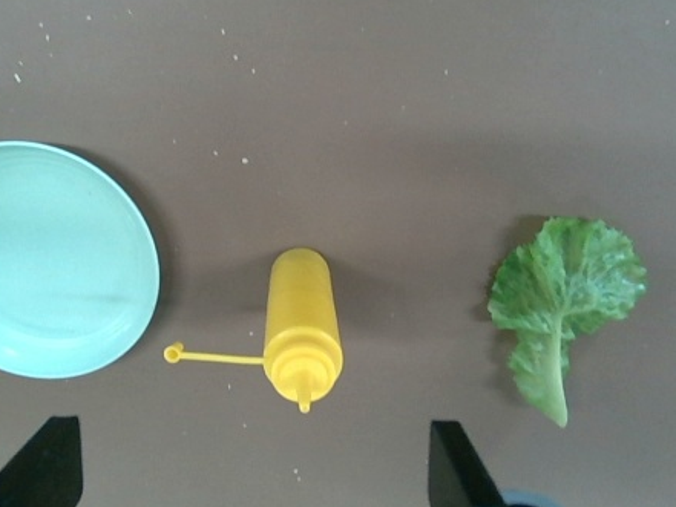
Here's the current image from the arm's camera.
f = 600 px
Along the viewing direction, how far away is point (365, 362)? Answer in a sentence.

The camera depth at point (365, 362) is 517 mm.

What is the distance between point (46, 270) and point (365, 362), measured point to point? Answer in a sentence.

The distance from point (46, 270) to point (365, 362) is 276 mm.

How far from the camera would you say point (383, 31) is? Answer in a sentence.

Point (383, 31) is at a depth of 418 mm.

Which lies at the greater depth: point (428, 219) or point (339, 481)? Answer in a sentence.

Of the pair point (428, 219) and point (339, 481), the one farther out is point (339, 481).

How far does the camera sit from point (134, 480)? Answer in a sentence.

The range from the camera to point (134, 480) is 552 mm.

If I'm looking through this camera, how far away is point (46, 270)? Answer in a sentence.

In camera coordinates, point (46, 270) has a depth of 468 mm.

